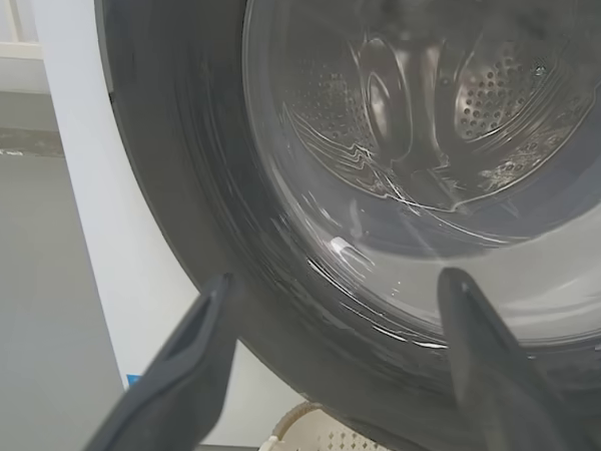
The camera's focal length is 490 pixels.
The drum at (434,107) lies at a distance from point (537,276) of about 6.8 in.
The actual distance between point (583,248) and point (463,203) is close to 4.2 in.
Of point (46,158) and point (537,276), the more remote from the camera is point (46,158).
